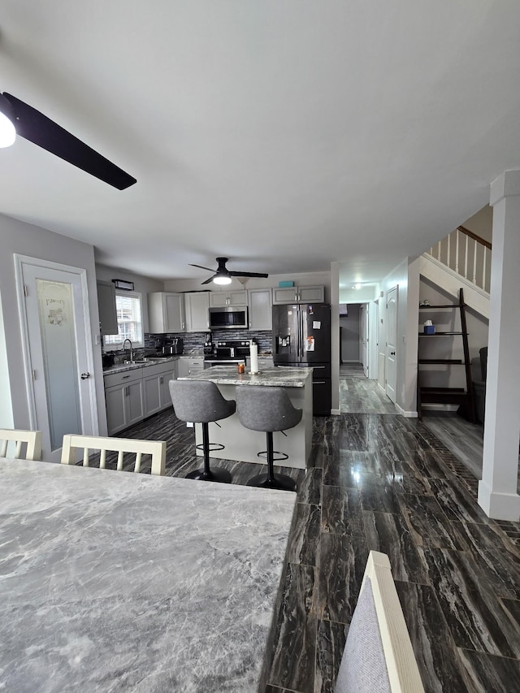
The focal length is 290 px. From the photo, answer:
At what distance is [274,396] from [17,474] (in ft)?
5.14

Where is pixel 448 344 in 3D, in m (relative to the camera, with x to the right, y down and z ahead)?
(2.97, -0.04, 4.58)

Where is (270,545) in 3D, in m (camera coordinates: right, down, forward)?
(0.03, 0.54, 0.78)

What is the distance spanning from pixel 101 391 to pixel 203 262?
231 cm

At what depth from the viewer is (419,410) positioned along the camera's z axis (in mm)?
4281

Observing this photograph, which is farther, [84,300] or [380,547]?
[84,300]

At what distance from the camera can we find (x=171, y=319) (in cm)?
566

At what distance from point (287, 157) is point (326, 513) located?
2463 millimetres

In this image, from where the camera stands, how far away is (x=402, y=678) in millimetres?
379

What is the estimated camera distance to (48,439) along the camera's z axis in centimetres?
284

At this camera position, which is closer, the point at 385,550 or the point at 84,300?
the point at 385,550

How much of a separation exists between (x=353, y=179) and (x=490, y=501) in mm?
2507

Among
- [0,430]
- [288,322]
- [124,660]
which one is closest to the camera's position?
[124,660]

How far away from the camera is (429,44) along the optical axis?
104cm

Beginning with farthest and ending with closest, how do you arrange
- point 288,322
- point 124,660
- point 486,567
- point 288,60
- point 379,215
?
point 288,322 → point 379,215 → point 486,567 → point 288,60 → point 124,660

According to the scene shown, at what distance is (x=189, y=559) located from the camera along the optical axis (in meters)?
0.74

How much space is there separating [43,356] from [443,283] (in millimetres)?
5249

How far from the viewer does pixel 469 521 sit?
2.08 metres

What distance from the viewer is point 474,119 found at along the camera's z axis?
1.41m

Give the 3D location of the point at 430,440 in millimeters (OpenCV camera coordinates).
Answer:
(2073, 1148, 3525)

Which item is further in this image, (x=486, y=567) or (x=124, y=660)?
(x=486, y=567)

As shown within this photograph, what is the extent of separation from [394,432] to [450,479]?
1.19 meters

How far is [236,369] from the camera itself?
3383mm
